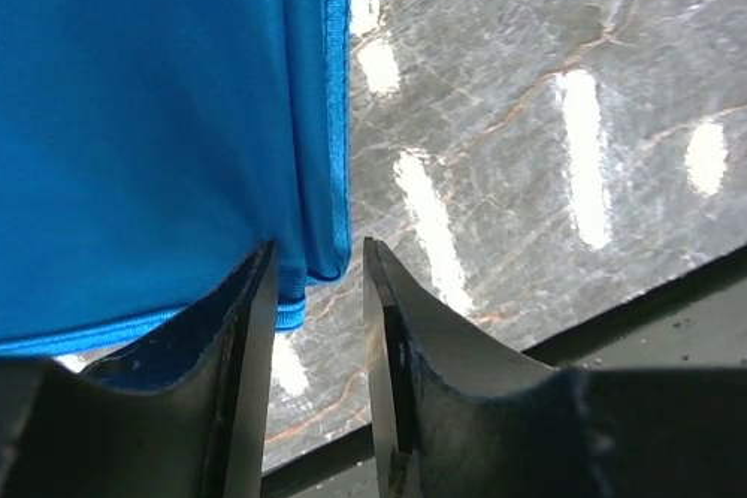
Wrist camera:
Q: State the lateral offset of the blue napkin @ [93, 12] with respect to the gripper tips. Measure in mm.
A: 42 millimeters left
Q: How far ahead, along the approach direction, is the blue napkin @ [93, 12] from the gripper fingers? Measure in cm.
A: 1.4 centimeters
